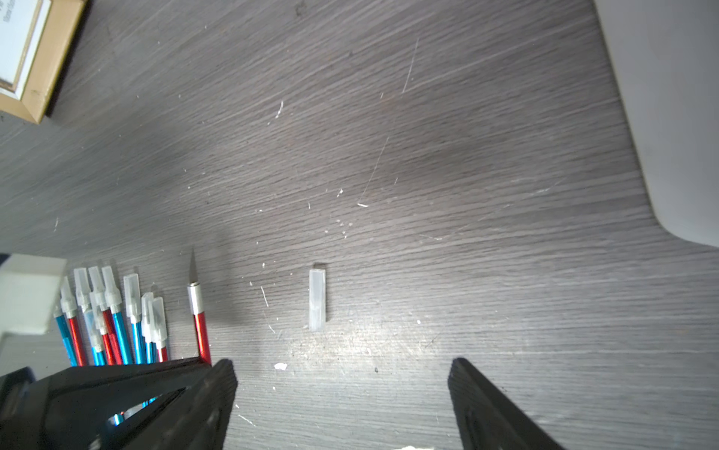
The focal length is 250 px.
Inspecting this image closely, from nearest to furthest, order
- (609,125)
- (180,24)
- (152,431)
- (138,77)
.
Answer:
(152,431) → (609,125) → (180,24) → (138,77)

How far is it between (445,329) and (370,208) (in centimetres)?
8.7

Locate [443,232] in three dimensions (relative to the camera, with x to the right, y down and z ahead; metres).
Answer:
(0.058, 0.003, 0.154)

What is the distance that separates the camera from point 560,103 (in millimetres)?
125

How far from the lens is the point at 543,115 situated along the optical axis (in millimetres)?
128

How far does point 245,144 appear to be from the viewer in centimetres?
19.9

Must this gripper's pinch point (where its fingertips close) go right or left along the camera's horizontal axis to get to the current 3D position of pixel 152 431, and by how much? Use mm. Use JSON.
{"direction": "left", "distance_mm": 47}

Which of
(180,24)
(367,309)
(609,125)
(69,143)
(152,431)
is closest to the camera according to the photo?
(152,431)

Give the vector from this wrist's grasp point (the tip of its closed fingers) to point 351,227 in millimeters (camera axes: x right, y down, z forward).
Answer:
(2, -50, 80)

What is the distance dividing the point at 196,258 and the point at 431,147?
0.22 metres

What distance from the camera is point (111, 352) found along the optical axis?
28.5 cm

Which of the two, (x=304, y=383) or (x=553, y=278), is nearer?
(x=553, y=278)

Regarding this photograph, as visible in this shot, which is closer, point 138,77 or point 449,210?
point 449,210

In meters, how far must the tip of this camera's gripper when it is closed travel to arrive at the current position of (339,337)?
0.10

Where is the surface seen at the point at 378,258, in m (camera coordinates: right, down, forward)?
(0.021, 0.020, 0.171)

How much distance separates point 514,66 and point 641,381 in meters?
0.16

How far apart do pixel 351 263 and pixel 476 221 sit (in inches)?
3.32

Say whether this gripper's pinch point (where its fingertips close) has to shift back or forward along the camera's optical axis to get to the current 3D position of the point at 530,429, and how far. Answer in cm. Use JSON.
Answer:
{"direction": "back", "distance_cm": 3.3}

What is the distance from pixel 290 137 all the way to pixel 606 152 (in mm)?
180

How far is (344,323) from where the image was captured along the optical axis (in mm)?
188

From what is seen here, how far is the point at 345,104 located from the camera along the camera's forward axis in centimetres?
16.5

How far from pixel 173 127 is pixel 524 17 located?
264mm

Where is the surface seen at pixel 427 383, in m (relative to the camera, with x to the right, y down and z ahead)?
(0.054, 0.099, 0.170)

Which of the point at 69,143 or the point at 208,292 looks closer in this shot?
the point at 208,292

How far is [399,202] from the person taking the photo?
16.1 cm

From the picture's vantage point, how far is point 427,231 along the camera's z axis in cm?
15.7

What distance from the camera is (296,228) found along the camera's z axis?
192mm
